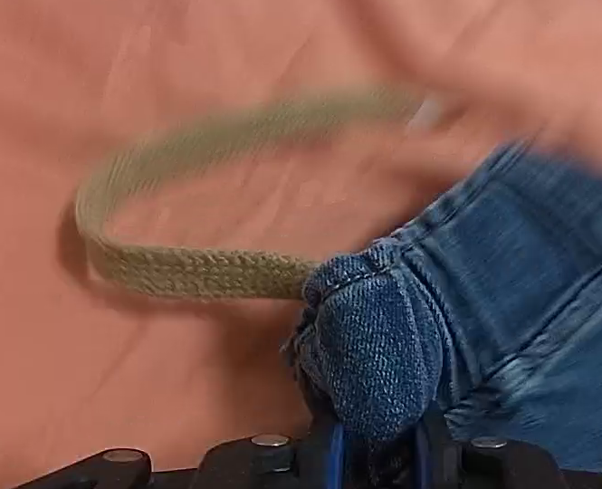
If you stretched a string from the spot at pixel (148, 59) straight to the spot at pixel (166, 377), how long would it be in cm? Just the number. 11.8
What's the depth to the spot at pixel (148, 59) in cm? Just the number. 23.0
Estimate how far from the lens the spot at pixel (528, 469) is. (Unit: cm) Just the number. 9.0
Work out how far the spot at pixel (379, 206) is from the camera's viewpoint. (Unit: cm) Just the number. 22.5
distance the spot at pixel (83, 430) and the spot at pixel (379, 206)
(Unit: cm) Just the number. 12.2
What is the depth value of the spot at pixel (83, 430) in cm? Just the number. 15.7
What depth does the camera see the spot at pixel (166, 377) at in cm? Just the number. 17.2
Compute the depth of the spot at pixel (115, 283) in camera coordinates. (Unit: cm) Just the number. 18.2
